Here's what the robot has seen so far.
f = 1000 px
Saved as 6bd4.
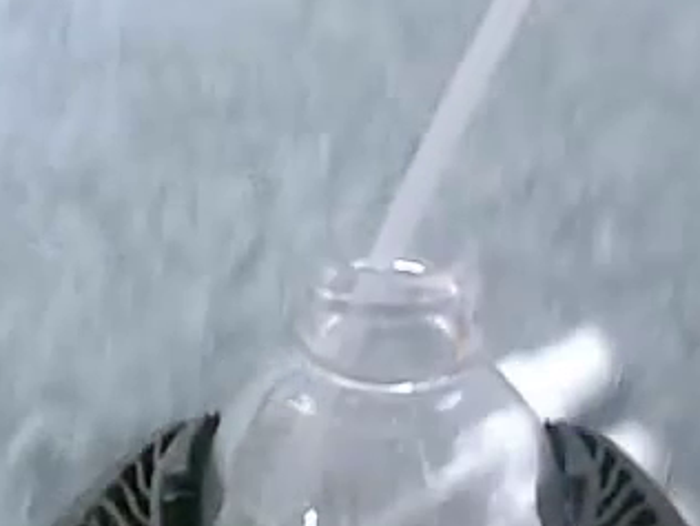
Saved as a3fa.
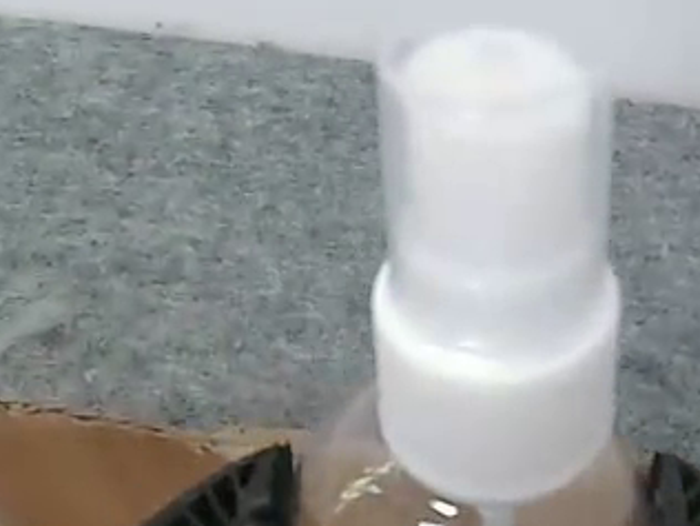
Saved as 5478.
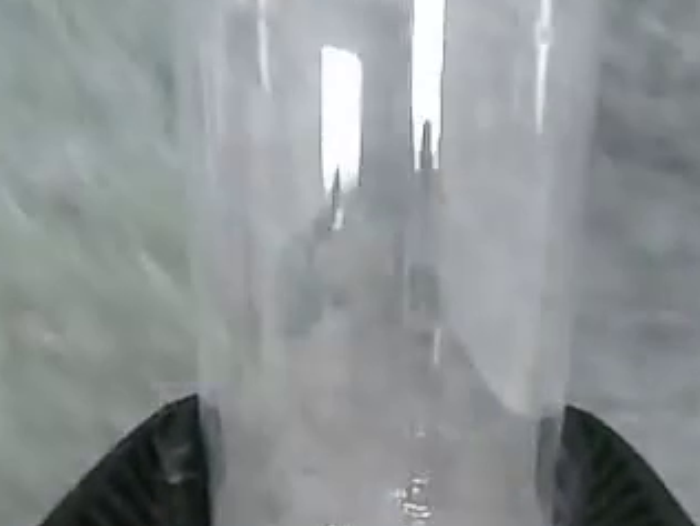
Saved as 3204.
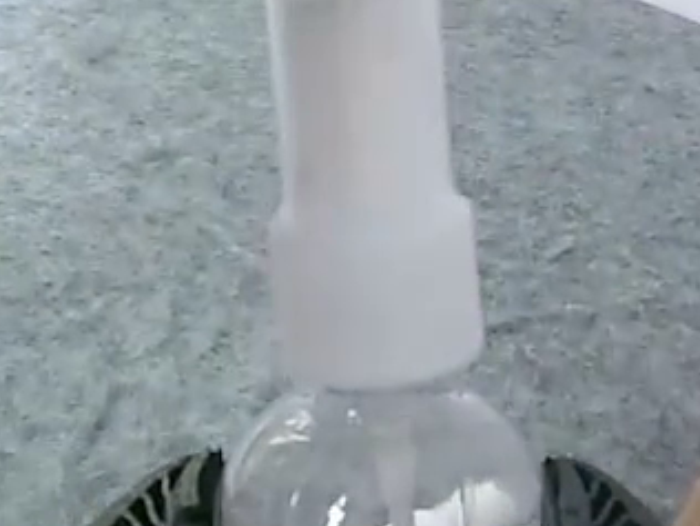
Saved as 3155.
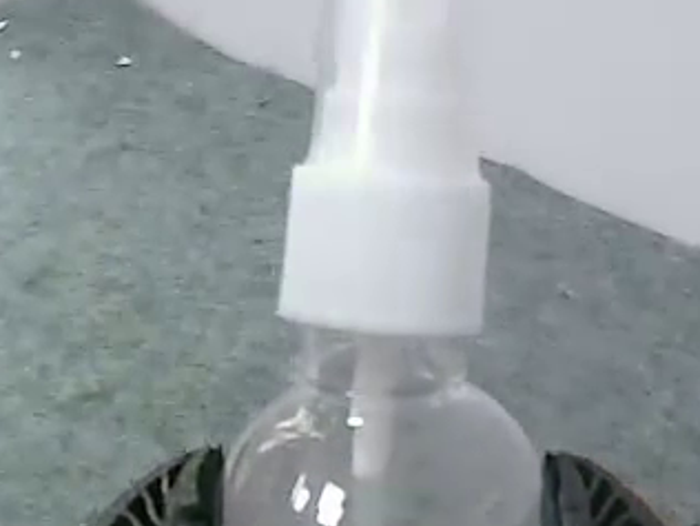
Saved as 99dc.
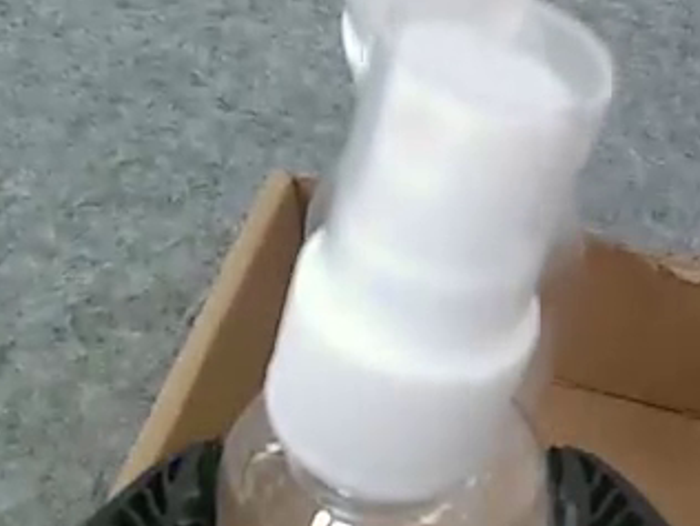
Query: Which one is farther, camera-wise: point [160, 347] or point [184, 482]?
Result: point [160, 347]
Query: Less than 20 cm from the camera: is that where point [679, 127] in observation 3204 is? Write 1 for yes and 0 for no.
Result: 0
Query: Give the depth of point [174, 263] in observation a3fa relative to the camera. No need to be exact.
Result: 26 cm
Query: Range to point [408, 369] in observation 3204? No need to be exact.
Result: 11 cm
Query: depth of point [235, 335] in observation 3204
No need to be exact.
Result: 29 cm
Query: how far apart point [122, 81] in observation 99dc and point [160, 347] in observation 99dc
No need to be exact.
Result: 9 cm
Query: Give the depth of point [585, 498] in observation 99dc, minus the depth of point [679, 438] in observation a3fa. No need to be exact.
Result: -11 cm
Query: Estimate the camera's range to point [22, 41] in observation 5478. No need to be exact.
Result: 16 cm
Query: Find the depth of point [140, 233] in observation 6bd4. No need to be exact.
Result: 27 cm
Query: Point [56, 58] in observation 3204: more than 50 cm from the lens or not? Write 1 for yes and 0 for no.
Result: 0
